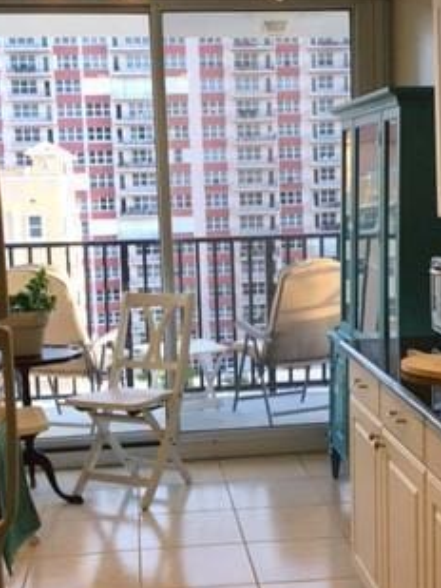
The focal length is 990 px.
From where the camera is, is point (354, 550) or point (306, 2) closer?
point (354, 550)

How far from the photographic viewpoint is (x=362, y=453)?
331 cm

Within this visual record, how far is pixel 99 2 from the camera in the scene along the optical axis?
4.96 meters

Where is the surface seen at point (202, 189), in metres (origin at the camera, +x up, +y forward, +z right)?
(0.56, 5.34, -0.10)

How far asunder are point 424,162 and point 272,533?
1650 millimetres

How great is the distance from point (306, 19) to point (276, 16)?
16cm

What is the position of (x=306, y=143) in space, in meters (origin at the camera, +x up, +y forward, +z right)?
(0.81, 5.35, 0.47)

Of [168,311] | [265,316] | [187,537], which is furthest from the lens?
[265,316]

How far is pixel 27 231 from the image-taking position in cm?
571

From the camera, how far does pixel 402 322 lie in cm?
385

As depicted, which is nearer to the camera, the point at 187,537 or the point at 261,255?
the point at 187,537

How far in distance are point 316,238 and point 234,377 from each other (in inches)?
37.4

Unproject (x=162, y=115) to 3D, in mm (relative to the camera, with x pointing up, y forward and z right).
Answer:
(919, 5119, -296)

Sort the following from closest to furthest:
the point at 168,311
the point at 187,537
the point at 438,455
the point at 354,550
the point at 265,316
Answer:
the point at 438,455
the point at 354,550
the point at 187,537
the point at 168,311
the point at 265,316

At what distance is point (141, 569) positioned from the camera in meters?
3.82

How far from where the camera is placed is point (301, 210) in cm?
560

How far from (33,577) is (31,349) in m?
1.03

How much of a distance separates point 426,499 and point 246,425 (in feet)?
9.26

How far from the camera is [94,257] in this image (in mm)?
5820

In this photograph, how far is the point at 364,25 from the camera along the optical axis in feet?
16.5

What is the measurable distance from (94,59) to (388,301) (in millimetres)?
2192

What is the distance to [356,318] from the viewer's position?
14.9ft
